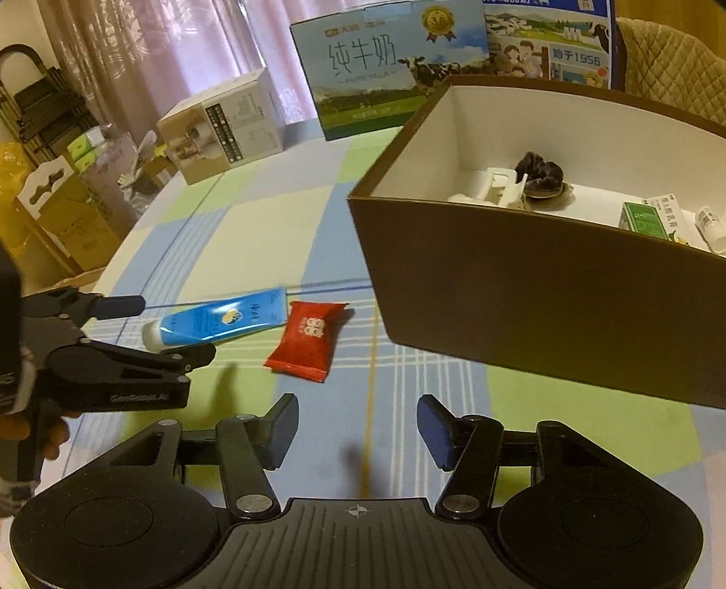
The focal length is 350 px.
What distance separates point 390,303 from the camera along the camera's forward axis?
0.695 feet

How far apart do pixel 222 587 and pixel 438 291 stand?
168mm

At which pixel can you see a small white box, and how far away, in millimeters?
(221, 126), 477 millimeters

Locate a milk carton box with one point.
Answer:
(386,61)

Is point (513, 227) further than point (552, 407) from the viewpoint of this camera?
No

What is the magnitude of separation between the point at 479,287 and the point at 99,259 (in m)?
1.298

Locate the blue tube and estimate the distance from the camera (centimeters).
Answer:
(221, 322), 29.1 centimeters

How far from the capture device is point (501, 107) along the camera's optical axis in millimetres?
301

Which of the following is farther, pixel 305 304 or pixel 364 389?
pixel 305 304

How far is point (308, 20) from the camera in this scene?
37.2cm

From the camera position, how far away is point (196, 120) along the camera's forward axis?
46.1cm

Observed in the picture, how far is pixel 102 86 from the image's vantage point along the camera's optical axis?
1.173 metres

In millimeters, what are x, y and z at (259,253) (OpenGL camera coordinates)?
(-107, 43, -356)

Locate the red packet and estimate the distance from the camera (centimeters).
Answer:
(305, 340), 24.3 centimeters

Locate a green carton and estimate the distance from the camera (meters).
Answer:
(647, 220), 0.194 meters

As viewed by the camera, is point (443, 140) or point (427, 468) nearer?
point (427, 468)

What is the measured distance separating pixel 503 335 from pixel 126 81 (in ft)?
6.134

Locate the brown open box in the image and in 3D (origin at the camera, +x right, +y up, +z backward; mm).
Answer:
(537, 293), at (83, 2, -155)

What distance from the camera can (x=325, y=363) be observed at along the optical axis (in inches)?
9.53

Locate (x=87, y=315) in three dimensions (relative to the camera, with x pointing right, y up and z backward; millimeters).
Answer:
(-216, -13, -215)

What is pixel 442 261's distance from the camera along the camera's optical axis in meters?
0.168

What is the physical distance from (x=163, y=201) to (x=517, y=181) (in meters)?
0.542

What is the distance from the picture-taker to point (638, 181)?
10.95 inches
